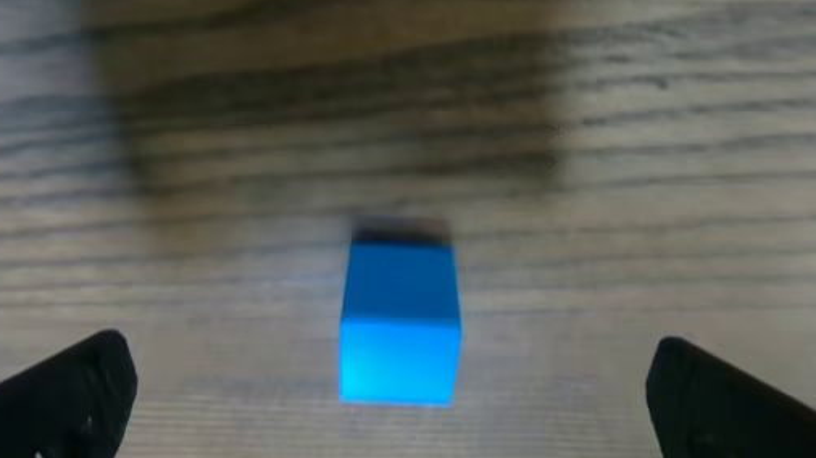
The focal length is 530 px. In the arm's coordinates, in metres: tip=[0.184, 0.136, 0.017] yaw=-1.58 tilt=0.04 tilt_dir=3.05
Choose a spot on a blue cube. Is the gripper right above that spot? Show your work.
Blue cube: at (402, 320)
Where the gripper would land: (390, 310)
Offset right in the picture ≈ 0.003 m
Offset up in the picture ≈ 0.000 m
Picture right, in the arm's axes = (cos(yaw), sin(yaw)) = (cos(-1.58), sin(-1.58)) = (-0.009, -1.000)
Picture up, in the arm's axes = (-sin(yaw), cos(yaw)) = (1.000, -0.009)
Move = offset right × picture right + offset up × picture up = 0.003 × (-0.009, -1.000) + 0.000 × (1.000, -0.009) = (0.000, -0.003) m
Goal = tip + move = (0.184, 0.136) + (0.000, -0.003) = (0.184, 0.133) m
Length of the move = √(0.000² + (-0.003)²) = 0.003 m
Lined up (within 0.02 m)? 0.003 < 0.02, so yes
